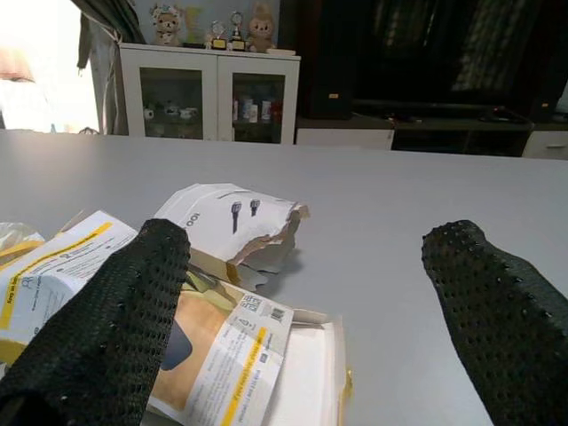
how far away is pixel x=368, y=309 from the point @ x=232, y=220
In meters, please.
0.122 metres
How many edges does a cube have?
A cube has twelve edges.
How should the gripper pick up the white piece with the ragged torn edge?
Grip it gently by an intact part, away from the ragged edge, so it doesn't tear or crumple further.
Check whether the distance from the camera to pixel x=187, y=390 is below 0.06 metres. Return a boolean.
false
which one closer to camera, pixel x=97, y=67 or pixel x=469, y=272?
pixel x=469, y=272
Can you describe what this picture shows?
Two black, textured gripper fingers reach over a grey table with opened and torn white and yellow packaging, with a white glass-doored cabinet and a dark TV area in the background.
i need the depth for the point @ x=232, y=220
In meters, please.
0.271 metres
